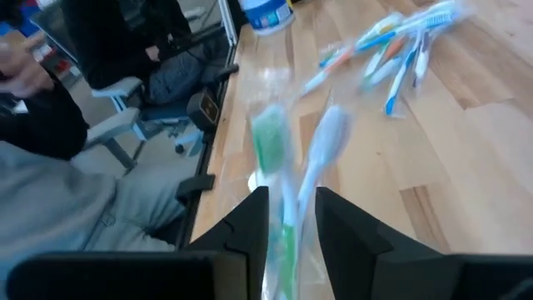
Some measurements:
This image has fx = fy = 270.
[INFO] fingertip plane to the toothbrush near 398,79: 9.8 inches
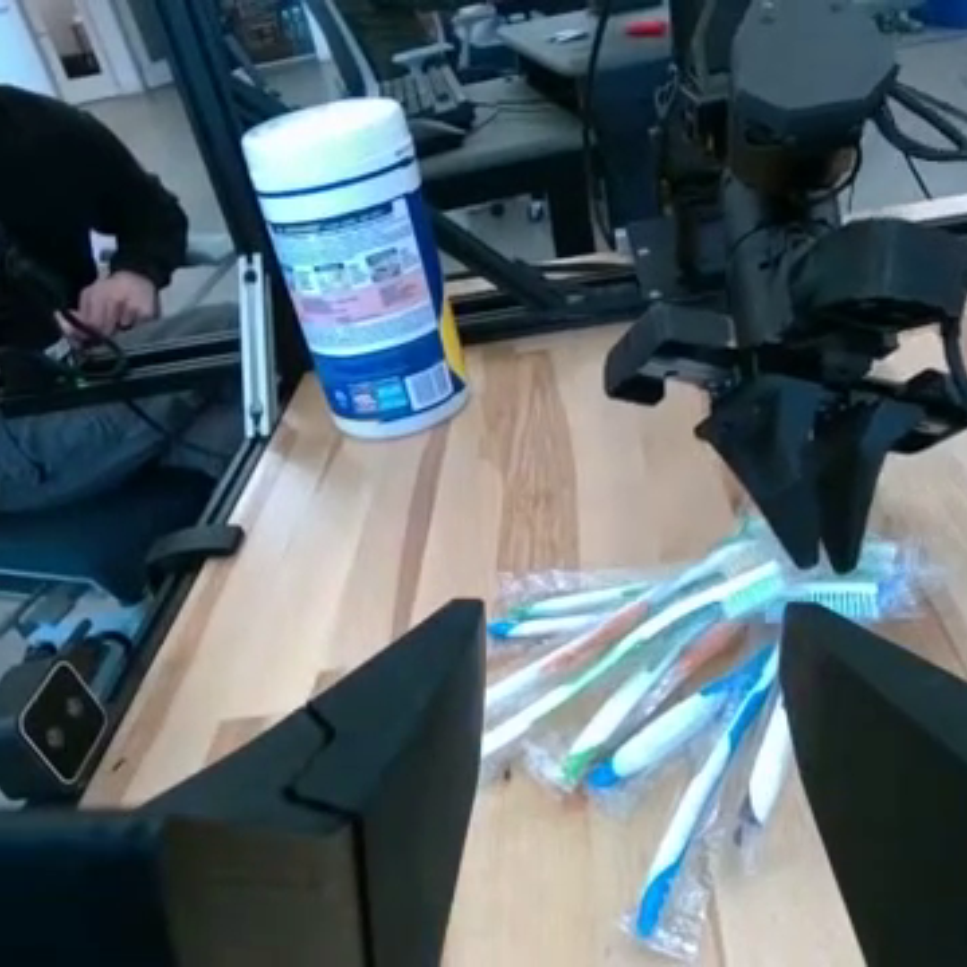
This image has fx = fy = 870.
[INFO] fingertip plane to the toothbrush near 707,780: 7.0 inches
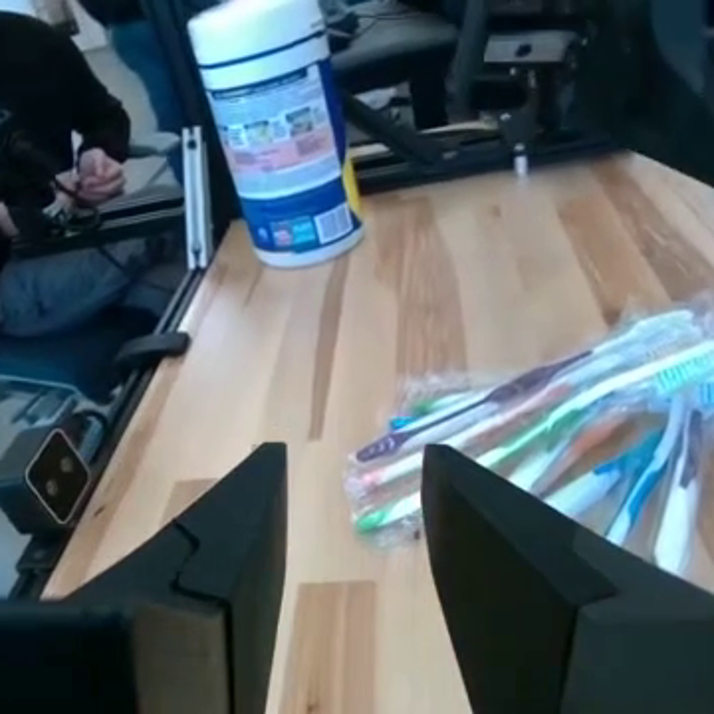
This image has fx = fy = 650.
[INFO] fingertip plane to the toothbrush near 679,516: 5.1 inches
